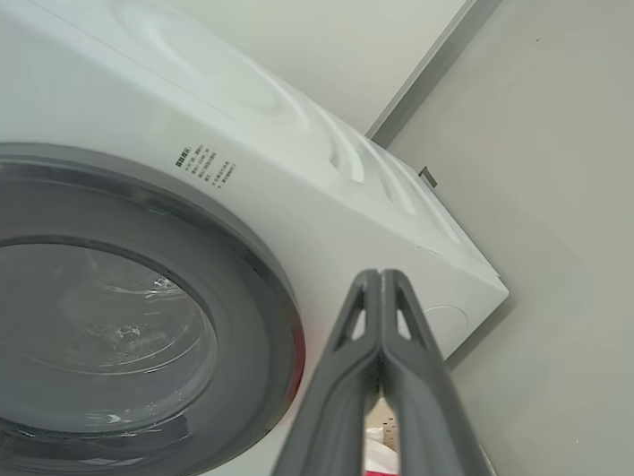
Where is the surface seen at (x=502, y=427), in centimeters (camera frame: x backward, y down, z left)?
(-51.6, 24.2, -23.7)

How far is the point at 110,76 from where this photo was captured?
0.385m

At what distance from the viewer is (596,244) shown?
518mm

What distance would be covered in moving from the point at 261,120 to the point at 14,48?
0.713 ft

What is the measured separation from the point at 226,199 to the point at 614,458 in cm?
47.0

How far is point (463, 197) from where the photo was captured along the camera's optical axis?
798mm

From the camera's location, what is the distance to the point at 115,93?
0.391 metres

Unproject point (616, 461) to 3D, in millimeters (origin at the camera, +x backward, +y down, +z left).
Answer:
(-388, 225, -302)

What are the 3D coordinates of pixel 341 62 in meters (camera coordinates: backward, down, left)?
(-1.010, -0.388, -0.057)

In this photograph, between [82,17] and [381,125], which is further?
[381,125]

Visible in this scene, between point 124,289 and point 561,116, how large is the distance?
671mm

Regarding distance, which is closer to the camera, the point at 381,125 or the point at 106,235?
the point at 106,235

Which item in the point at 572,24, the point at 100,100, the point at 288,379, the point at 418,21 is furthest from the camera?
the point at 418,21

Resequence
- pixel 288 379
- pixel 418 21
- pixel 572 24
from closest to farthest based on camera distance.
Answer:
pixel 288 379 < pixel 572 24 < pixel 418 21

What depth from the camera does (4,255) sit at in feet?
1.487

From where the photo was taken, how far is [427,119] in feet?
3.448

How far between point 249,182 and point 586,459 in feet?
1.486

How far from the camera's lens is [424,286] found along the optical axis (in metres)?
0.531

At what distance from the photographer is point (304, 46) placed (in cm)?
98.8

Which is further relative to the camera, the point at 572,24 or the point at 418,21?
the point at 418,21

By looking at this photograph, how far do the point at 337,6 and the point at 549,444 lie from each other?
0.901 m

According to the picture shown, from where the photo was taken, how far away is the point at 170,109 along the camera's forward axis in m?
0.402

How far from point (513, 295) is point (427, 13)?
684 mm
